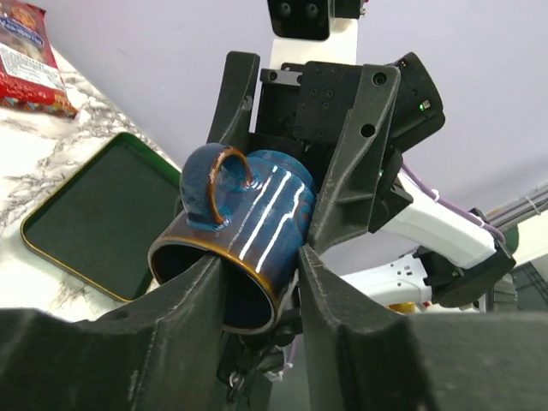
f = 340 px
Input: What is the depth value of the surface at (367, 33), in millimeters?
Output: 587 mm.
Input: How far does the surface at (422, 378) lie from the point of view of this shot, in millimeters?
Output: 32 mm.
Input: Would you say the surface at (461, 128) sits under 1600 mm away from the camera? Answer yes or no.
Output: Yes.
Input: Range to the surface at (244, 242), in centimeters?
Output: 12.7 cm.
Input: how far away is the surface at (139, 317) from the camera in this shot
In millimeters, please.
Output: 72 mm.
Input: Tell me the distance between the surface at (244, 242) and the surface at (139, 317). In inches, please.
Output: 2.3 in.
